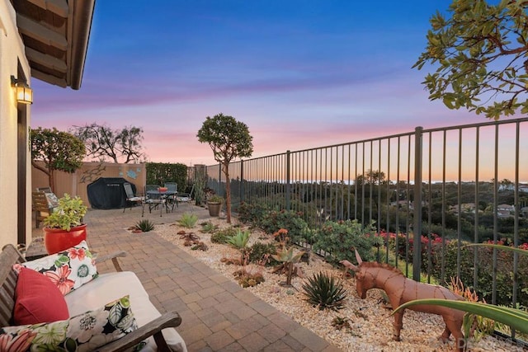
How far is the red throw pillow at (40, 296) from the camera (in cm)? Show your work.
Edge pixels: (23, 267), (23, 325)
Physical size ≈ 29.6 cm
Size in pixels = 325 − 267 = 58 px
Focal length ≈ 250 px
Depth = focal length × physical size ÷ size in pixels = 250 × 29.6 ÷ 58 = 127.6 cm
